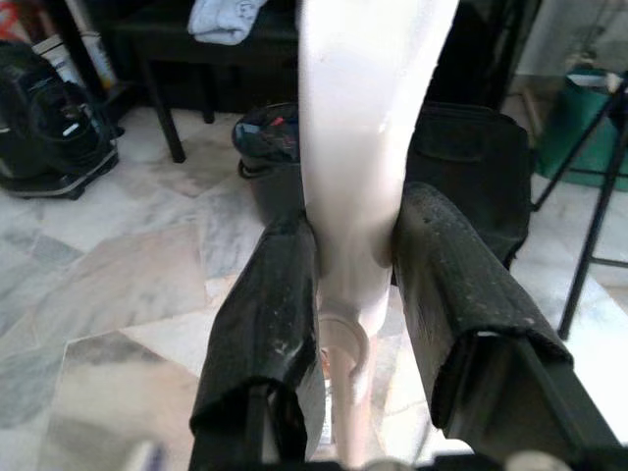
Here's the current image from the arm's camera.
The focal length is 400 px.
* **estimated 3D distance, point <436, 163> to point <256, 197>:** 44.2 centimetres
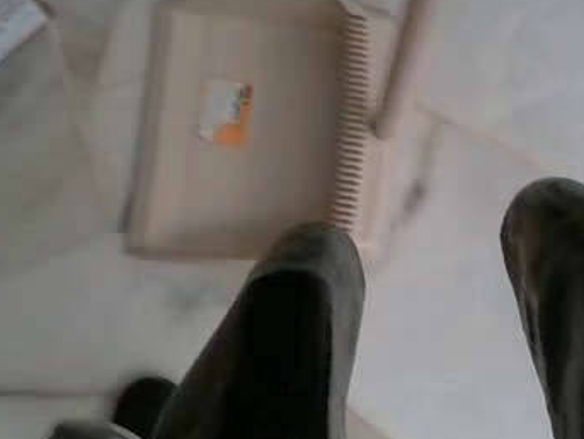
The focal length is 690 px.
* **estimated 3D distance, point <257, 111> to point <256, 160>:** 4.8 centimetres
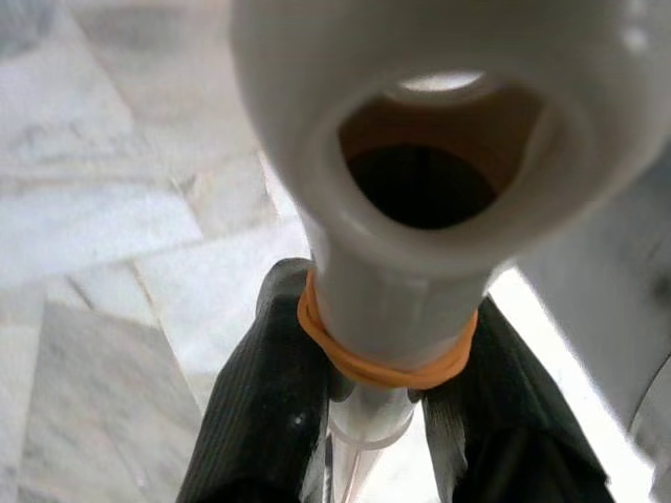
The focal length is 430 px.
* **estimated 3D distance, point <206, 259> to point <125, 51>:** 31.7 centimetres
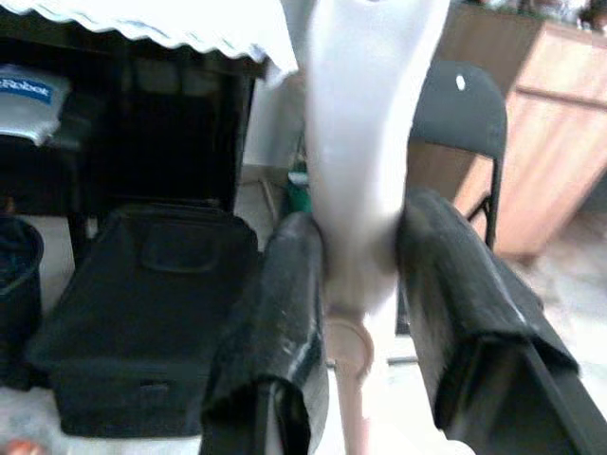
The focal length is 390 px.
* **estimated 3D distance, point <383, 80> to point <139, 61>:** 92.8 centimetres
